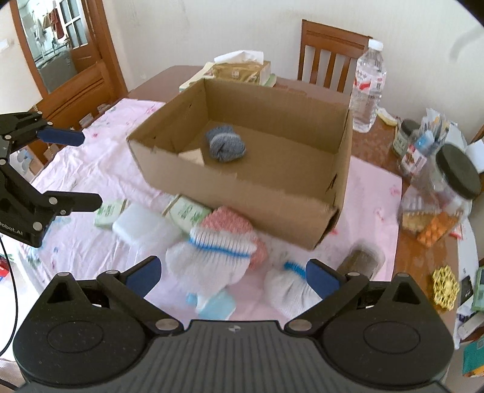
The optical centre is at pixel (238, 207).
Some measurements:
Q: Relative to the camera, where is the grey sock? Axes are x right, y up, z backward; units are mm.
A: (-11, 100, -365)
Q: Roughly where is the white bottle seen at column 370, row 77 relative to the camera, in mm? Use x right, y up, z backward for the axes and give x, y, z.
A: (274, 261, -335)
